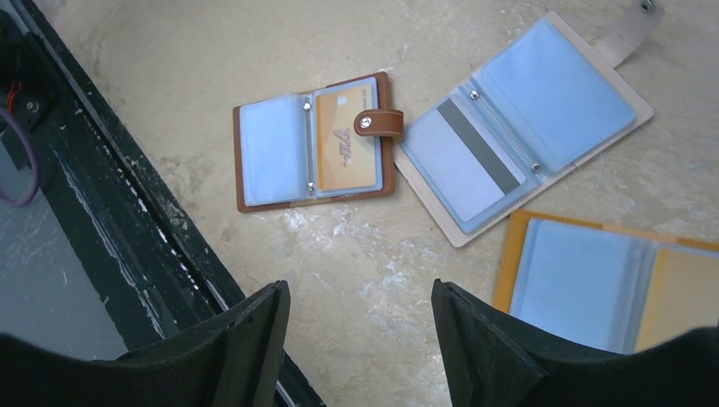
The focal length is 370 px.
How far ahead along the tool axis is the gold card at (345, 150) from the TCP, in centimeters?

About 16.5 cm.

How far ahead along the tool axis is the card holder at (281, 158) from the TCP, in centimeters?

About 17.4 cm.

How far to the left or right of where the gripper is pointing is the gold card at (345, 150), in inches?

Left 0.6 in.

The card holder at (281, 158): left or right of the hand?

Left.

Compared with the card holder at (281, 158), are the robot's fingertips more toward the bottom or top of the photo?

Bottom.

